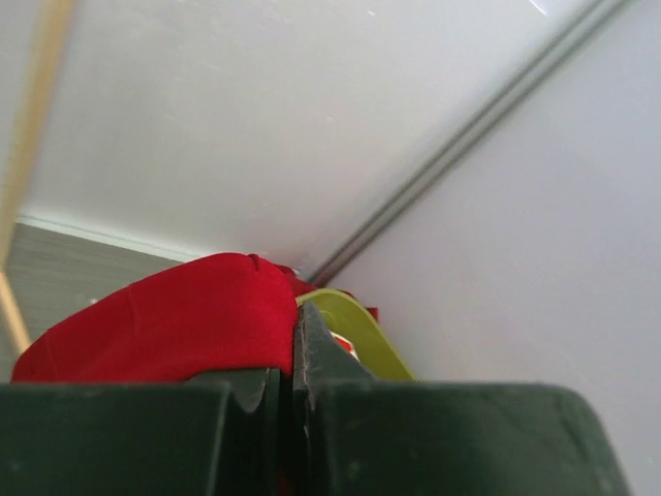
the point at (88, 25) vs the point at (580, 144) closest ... The point at (88, 25)
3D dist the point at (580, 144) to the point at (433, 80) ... 0.198 metres
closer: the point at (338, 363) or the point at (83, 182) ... The point at (338, 363)
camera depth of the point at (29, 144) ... 0.402 metres
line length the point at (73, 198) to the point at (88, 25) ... 0.260 metres
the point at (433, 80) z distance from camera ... 0.609 metres
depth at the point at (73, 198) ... 0.619 metres
